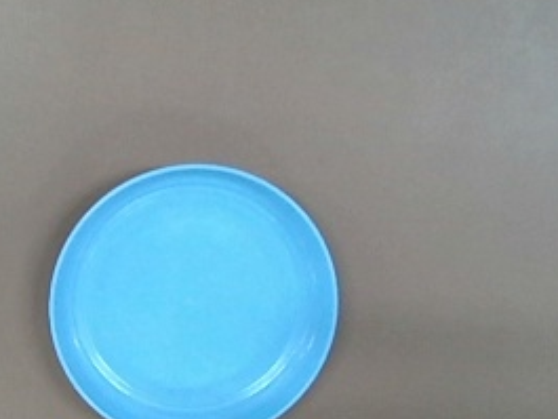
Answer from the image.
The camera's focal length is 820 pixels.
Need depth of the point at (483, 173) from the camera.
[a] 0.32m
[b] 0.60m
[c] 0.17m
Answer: [b] 0.60m
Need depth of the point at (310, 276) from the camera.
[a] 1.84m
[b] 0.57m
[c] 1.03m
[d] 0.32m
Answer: [b] 0.57m
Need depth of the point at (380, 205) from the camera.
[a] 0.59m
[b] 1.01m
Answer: [a] 0.59m
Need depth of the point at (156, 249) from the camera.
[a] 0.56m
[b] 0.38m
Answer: [a] 0.56m
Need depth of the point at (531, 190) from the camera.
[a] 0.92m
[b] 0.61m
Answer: [b] 0.61m
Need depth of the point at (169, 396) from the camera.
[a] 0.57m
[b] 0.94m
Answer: [a] 0.57m
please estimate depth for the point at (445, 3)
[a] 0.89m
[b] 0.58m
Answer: [b] 0.58m
